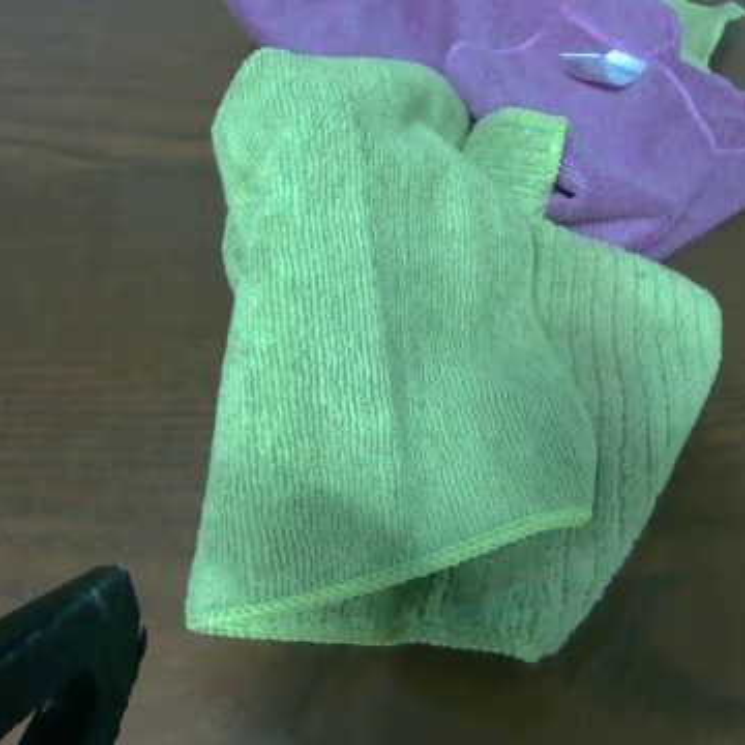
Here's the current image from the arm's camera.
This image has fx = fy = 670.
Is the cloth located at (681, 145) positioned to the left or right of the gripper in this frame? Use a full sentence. Measured against the claw, the cloth located at (681, 145) lies right.
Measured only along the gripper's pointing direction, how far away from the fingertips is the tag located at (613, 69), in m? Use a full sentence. To be level with the tag located at (613, 69), the gripper must still advance 0.248 meters.
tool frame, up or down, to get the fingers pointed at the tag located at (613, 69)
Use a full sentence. In the gripper frame, the vertical direction toward the tag located at (613, 69) is up.
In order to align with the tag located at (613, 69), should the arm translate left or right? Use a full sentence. The tag located at (613, 69) lies to the gripper's right.
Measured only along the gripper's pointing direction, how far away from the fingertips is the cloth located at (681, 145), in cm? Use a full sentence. In the pointing direction, the distance still to close between the jaws and the cloth located at (681, 145) is 23.2 centimeters.
